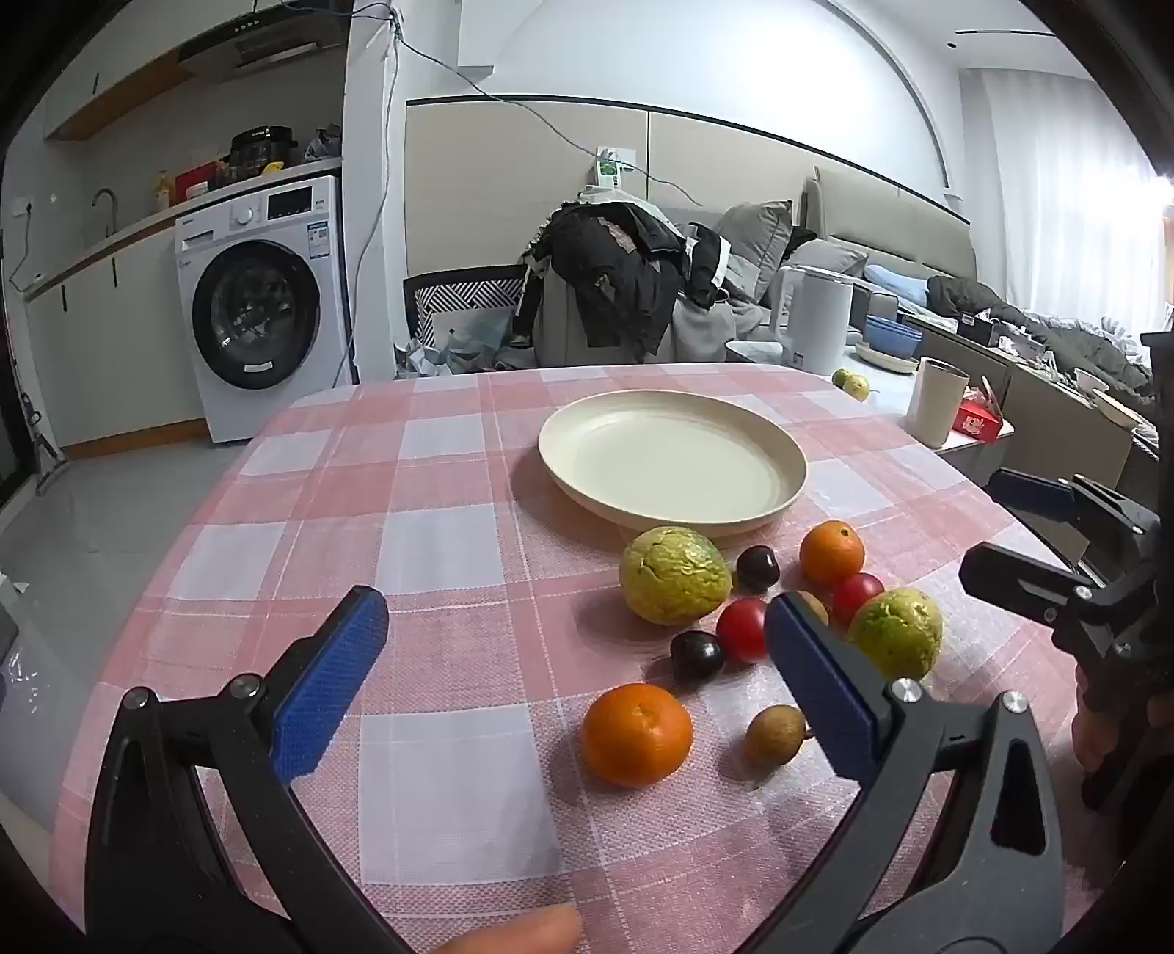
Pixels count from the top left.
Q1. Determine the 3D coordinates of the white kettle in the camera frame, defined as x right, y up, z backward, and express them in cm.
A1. (50.7, 31.9, -79.1)

